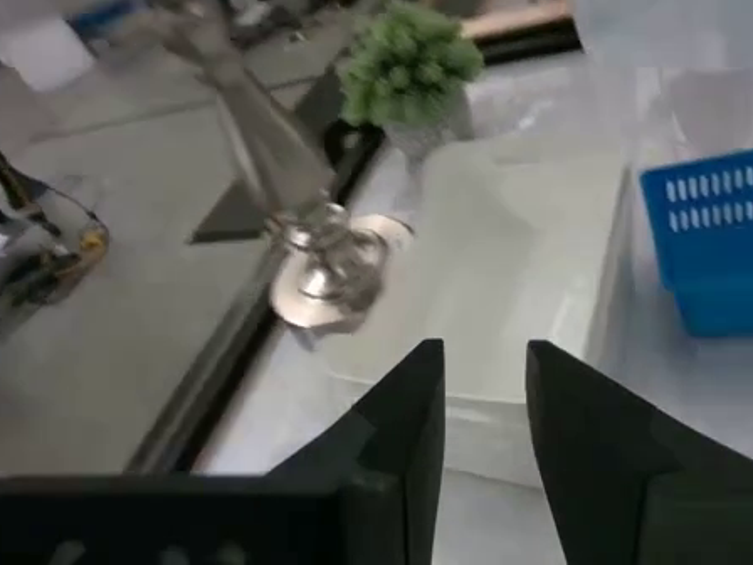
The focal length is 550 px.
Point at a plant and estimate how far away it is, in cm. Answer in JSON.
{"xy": [415, 61], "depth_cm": 50.9}
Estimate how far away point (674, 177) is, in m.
0.362
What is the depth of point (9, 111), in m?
3.947
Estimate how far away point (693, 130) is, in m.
0.474
